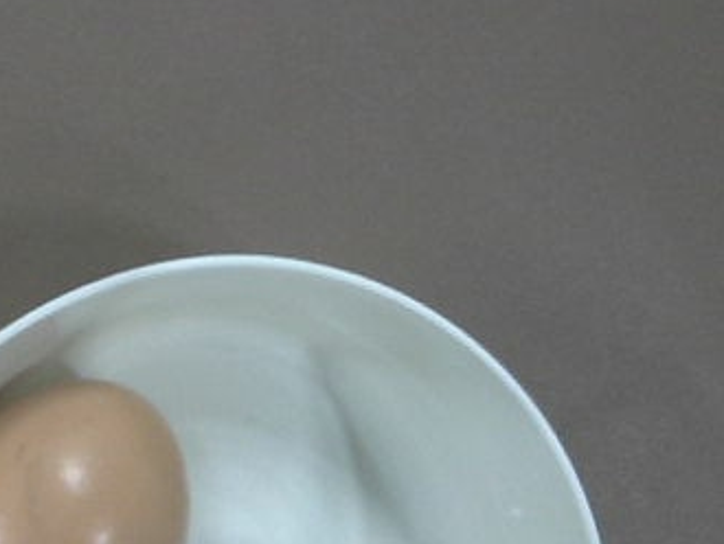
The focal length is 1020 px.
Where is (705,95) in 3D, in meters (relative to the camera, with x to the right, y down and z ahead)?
(0.073, -0.038, 0.226)

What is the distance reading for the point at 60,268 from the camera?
188 mm

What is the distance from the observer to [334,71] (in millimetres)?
203

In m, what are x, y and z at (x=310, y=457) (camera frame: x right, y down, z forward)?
(-0.010, 0.035, 0.199)

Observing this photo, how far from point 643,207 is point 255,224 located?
0.083m

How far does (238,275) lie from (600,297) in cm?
9.3

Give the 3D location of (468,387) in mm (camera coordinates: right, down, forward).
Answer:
(17, 18, 167)

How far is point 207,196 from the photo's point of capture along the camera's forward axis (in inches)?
7.71

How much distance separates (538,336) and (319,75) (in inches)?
2.74

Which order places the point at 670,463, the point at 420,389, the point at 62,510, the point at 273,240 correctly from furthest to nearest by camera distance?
1. the point at 670,463
2. the point at 273,240
3. the point at 420,389
4. the point at 62,510

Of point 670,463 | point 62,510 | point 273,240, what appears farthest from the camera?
point 670,463

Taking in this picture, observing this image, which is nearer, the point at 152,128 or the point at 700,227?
the point at 152,128

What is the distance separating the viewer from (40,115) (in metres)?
0.187

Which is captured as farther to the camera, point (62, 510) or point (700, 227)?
point (700, 227)

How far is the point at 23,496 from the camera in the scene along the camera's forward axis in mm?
155

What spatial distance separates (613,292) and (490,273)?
2.7 cm

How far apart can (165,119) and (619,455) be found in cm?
11.6

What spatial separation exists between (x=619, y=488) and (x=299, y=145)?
9.7 centimetres

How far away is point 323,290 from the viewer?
0.521 ft

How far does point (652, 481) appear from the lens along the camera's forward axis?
8.79 inches

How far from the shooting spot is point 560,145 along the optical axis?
0.710ft

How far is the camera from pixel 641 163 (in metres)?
0.222

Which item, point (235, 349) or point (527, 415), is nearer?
point (527, 415)
